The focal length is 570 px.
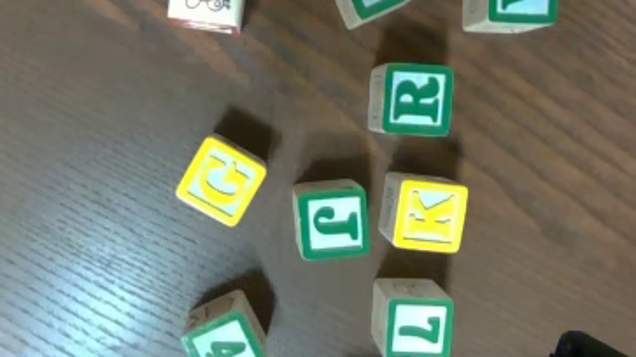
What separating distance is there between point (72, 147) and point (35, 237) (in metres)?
0.047

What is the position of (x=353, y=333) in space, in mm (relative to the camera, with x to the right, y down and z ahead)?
(17, 78, 289)

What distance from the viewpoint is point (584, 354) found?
90 mm

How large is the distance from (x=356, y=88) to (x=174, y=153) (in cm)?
9.3

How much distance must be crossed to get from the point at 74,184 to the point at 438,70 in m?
0.176

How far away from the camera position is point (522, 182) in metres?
0.289

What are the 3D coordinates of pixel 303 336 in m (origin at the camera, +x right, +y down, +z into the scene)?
(-0.008, 0.079, 0.287)

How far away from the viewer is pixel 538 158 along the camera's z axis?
0.948 ft

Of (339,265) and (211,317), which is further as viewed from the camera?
(339,265)

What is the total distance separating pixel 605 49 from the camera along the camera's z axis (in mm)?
286

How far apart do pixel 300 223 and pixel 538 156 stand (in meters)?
0.126

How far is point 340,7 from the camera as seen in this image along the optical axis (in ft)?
0.866

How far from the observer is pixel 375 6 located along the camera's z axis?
241 millimetres

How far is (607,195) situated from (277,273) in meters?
0.168

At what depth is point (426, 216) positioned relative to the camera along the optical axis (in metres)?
0.254

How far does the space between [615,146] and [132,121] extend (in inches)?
9.31

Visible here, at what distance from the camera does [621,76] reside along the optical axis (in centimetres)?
28.8

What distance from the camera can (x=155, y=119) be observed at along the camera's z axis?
0.265 meters

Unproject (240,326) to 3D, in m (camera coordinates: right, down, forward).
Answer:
(-0.035, 0.066, 0.252)

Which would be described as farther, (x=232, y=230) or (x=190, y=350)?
(x=232, y=230)

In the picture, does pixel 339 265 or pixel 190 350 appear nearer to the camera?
pixel 190 350
